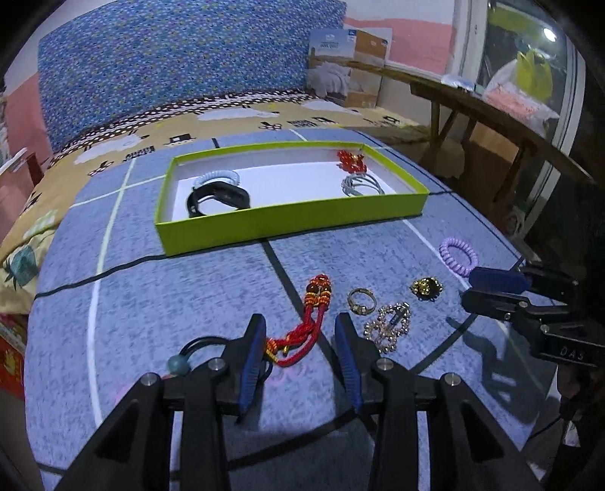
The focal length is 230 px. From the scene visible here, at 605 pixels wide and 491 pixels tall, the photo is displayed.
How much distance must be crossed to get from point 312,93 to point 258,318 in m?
1.599

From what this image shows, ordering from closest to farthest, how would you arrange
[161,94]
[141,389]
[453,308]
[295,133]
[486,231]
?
[141,389]
[453,308]
[486,231]
[295,133]
[161,94]

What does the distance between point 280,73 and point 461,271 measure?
1.551 meters

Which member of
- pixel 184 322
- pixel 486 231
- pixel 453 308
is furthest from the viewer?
pixel 486 231

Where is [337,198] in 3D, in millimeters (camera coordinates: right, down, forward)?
(33, -52, 190)

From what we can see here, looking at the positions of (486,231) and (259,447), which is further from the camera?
(486,231)

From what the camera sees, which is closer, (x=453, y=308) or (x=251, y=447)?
(x=251, y=447)

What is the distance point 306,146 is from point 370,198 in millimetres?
152

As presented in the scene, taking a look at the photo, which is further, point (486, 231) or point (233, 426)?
point (486, 231)

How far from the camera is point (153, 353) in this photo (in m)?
0.118

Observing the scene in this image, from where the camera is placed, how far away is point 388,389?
0.210 feet

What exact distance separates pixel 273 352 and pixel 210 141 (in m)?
0.385

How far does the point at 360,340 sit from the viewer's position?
3.70 inches

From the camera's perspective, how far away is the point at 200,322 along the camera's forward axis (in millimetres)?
138

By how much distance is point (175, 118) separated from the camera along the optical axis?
0.782m

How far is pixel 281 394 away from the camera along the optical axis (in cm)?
11.2

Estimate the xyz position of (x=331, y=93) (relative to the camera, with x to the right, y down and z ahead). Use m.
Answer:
(0.195, -1.001, 1.127)

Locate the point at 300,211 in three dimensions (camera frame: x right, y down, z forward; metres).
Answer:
(0.001, -0.039, 0.187)

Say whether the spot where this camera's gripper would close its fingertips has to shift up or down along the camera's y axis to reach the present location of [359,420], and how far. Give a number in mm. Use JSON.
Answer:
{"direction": "down", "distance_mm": 54}

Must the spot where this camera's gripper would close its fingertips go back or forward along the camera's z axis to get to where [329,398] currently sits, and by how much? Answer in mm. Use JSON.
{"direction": "back", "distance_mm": 19}

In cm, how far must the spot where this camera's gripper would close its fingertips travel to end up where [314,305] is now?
2.3

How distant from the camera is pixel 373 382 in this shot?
0.070m

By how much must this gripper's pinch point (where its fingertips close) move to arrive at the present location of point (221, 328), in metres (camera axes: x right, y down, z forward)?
(-0.049, 0.009, 0.007)

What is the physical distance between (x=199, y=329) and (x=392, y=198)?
0.204m

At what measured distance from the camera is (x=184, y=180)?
0.260m

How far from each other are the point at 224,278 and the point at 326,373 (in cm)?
9.7

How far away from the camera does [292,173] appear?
28.6 cm
